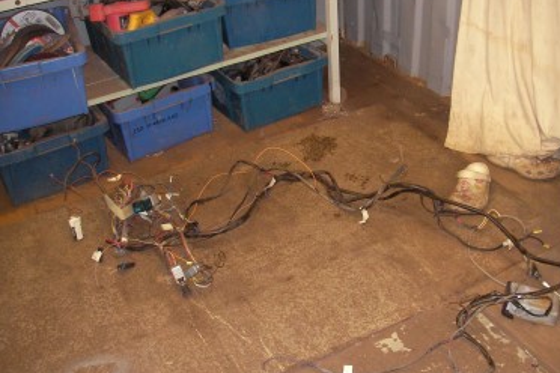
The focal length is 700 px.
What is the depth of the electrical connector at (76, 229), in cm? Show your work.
Endpoints: (74, 215), (77, 240)
True size: about 8.8 cm
Size in the image = sqrt((77 - 74)^2 + (240 - 215)^2) = 25 px
Depth = focal length * true size / size in the image = 700 * 8.8 / 25 = 246.4 cm
